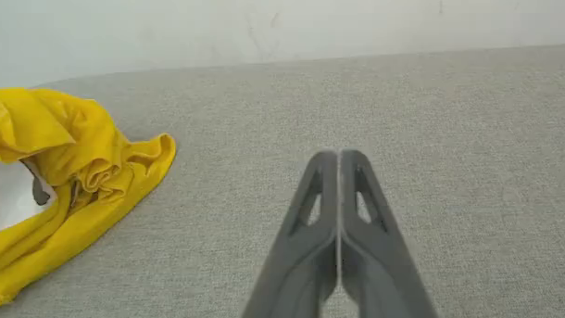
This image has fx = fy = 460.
For this image, determine the depth of the spot at pixel (495, 69). I need it in cm. Round it. Just the number. Answer: 40
For this image, determine the depth of the spot at pixel (525, 203). I need it in cm. Round it. Just the number. Answer: 27
For this image, determine the depth of the spot at pixel (491, 102). I need it in cm. Round it. Just the number. Answer: 35
